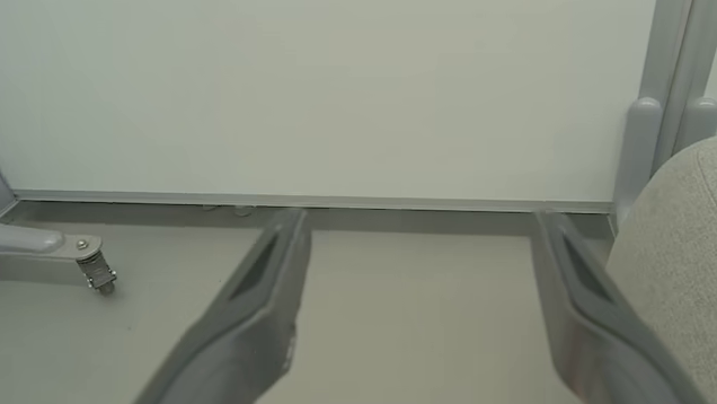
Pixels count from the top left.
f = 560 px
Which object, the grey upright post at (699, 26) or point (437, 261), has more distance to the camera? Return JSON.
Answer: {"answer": "point (437, 261)"}
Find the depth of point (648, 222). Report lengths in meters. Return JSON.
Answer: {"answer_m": 0.39}
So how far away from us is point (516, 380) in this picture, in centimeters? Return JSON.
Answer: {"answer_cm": 62}
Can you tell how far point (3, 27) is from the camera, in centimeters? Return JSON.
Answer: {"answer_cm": 75}
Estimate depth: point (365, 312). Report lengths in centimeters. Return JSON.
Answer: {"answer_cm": 73}
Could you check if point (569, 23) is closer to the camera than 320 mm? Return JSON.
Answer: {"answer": false}
